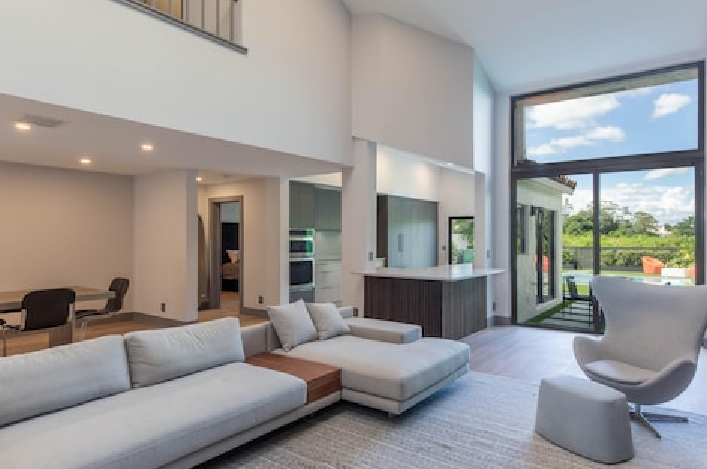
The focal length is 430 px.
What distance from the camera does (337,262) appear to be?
8.44m

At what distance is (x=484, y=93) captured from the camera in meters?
6.49

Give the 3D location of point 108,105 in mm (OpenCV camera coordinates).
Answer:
(-1882, -989, 3375)

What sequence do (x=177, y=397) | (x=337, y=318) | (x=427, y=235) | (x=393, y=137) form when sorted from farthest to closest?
(x=427, y=235)
(x=393, y=137)
(x=337, y=318)
(x=177, y=397)

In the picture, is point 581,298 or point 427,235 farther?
point 427,235

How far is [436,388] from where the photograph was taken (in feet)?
11.3

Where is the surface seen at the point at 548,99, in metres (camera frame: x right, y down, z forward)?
(2.97, -2.04, 6.54)

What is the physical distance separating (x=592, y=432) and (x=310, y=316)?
7.93 feet

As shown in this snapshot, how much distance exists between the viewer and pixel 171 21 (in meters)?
3.77

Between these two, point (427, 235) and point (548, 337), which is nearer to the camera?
point (548, 337)

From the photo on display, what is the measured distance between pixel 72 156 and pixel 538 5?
5.82m

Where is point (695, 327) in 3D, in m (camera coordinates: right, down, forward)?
(2.58, 0.70, 3.20)

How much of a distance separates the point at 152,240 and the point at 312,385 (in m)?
5.06

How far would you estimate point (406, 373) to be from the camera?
3.09 meters

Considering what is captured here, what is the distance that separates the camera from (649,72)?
18.7 ft

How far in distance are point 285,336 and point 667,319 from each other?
3118 millimetres

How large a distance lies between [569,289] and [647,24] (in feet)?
11.7

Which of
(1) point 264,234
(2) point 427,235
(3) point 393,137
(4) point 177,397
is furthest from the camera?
(2) point 427,235

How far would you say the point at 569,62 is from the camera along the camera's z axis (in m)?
5.83

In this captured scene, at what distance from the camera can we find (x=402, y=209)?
9337 mm

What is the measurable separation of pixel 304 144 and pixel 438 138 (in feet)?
6.20

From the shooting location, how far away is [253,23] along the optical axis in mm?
4524

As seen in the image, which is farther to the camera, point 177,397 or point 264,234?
point 264,234
